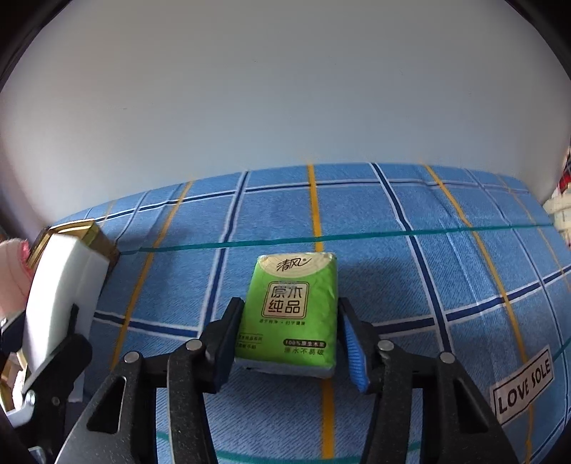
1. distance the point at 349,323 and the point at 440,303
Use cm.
That's roughly 8.1 centimeters.
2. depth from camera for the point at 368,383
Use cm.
The camera is 6.1 centimeters from the point at 368,383.
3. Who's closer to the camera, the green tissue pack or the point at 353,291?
That would be the green tissue pack.
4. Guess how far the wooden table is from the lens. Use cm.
There isn't a wooden table in this view.
